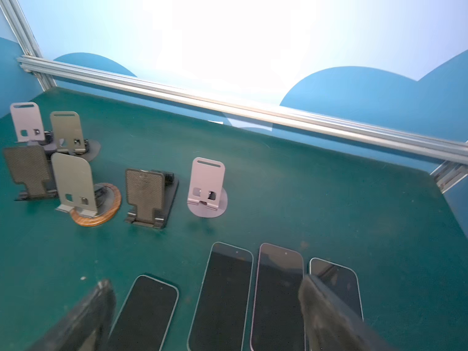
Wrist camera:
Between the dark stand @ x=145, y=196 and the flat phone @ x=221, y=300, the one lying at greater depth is the dark stand.
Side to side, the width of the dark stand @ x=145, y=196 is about 3.7 inches.
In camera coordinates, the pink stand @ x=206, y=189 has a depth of 14.5 inches.
